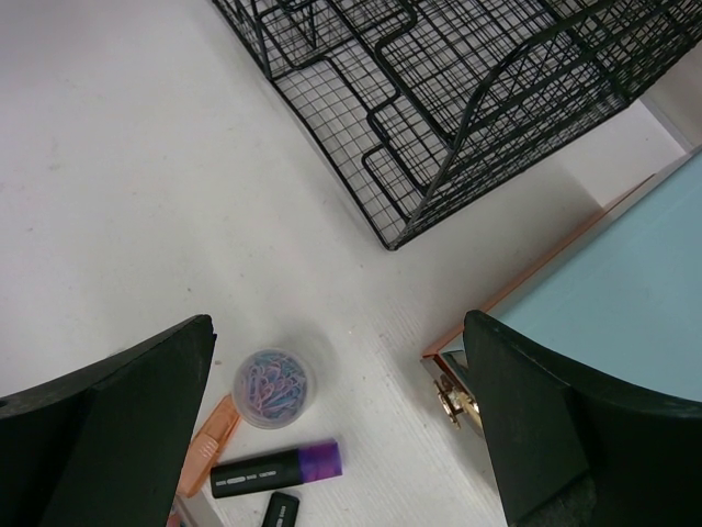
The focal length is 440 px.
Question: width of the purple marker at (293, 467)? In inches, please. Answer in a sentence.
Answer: The real width of the purple marker at (293, 467) is roughly 1.0 inches.

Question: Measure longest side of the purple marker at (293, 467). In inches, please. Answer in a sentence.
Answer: Measured end to end, the purple marker at (293, 467) is approximately 4.1 inches.

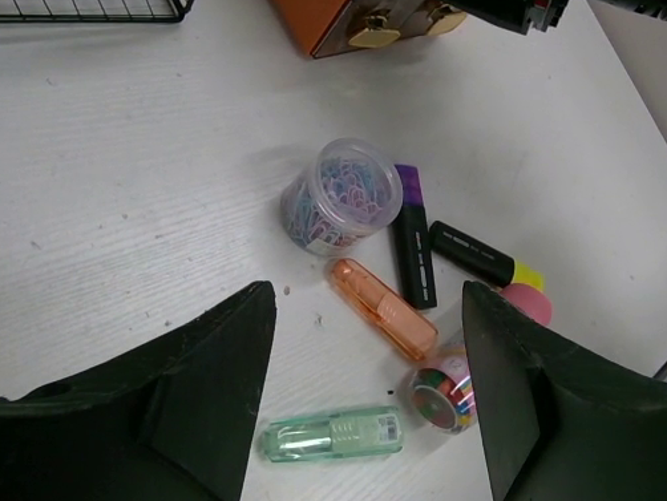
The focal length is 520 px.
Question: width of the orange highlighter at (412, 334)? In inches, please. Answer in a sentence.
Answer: The real width of the orange highlighter at (412, 334) is roughly 1.0 inches.

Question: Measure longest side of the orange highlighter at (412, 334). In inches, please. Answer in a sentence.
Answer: Measured end to end, the orange highlighter at (412, 334) is approximately 3.3 inches.

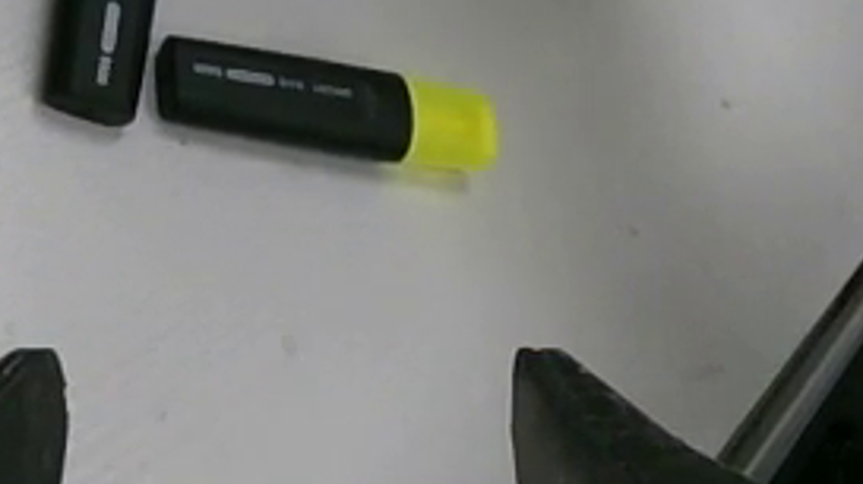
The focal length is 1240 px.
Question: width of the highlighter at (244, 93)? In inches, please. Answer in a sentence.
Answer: The real width of the highlighter at (244, 93) is roughly 0.9 inches.

